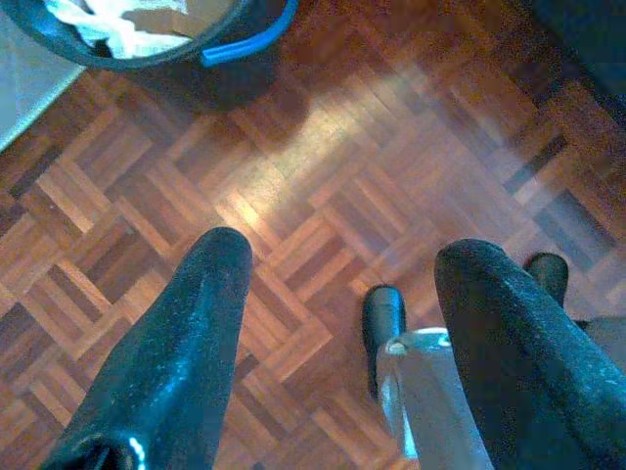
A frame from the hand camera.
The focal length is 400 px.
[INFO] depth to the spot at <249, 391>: 26 inches
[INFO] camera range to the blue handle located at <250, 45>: 16 inches
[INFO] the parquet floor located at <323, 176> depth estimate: 26 inches
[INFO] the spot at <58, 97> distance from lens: 26 inches
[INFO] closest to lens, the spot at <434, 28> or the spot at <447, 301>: the spot at <447, 301>
